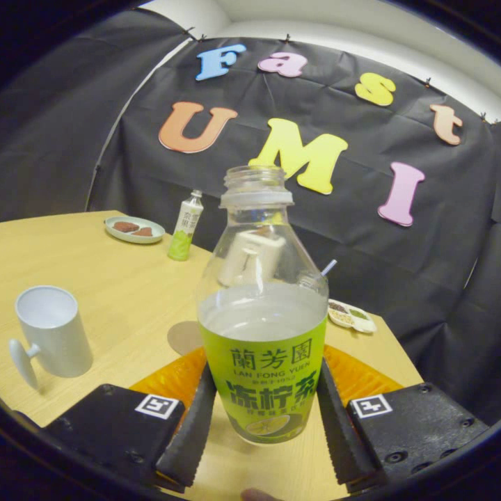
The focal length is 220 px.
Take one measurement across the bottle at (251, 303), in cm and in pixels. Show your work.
Physical size ≈ 5.9 cm
Opposite edges: (196, 298), (326, 310)
Size in the image = sqrt((326 - 196)^2 + (310 - 298)^2) = 131 px
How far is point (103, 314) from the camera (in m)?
0.276
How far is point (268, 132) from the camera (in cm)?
77.1
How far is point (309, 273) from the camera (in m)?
0.096
